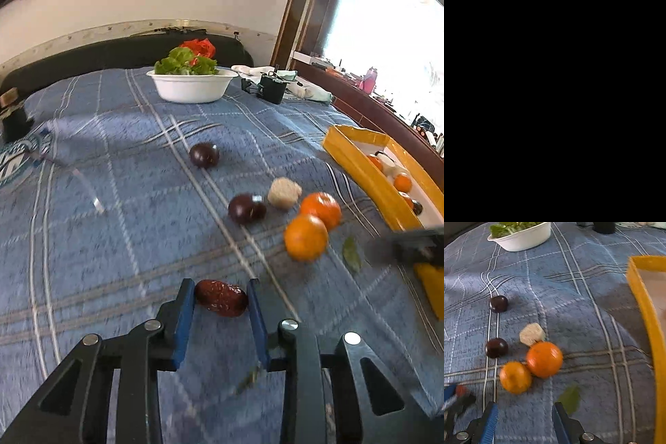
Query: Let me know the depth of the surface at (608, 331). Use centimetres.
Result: About 17.6 cm
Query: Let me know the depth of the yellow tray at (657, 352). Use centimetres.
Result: About 13.3 cm
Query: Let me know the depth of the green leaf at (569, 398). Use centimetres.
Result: About 15.3 cm
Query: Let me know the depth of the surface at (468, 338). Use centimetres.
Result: About 22.1 cm
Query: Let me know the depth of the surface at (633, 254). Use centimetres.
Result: About 24.8 cm
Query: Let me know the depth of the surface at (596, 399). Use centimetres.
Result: About 14.7 cm
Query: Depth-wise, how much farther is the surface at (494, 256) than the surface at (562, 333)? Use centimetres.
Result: About 14.1 cm
